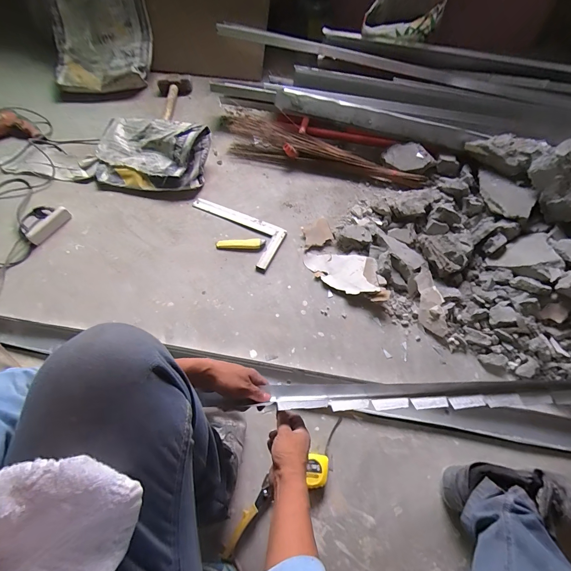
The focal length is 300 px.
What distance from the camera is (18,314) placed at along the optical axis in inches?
34.70

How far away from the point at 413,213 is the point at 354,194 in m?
0.218

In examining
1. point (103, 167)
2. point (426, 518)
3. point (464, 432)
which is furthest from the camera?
point (103, 167)

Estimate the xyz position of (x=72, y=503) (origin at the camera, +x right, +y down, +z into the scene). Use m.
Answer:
(-0.156, 0.160, 0.220)

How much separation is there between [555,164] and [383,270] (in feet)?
1.926

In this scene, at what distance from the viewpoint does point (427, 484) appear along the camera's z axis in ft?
2.219

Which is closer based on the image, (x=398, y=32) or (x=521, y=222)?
(x=521, y=222)

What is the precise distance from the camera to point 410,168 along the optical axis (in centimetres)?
105.7

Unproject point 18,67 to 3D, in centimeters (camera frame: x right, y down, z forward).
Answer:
(-130.9, -107.0, 147.5)

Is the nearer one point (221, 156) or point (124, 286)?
point (124, 286)

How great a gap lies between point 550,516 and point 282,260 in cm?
81.7

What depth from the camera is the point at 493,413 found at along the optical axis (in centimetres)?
75.3

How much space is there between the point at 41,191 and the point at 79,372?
1171 mm

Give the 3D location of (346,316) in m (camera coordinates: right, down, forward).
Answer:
(0.174, 0.090, 0.859)

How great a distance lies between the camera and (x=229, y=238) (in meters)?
0.999

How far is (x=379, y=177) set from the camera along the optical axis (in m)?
1.090

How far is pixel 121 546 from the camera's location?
254 mm

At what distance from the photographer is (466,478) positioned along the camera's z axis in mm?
621

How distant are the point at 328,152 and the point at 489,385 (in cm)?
87.6

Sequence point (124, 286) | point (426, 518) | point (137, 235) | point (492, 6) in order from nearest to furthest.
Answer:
point (426, 518), point (124, 286), point (137, 235), point (492, 6)

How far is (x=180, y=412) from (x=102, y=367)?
0.308 feet

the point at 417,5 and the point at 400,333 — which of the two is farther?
the point at 417,5

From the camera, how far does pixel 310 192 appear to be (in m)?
1.078
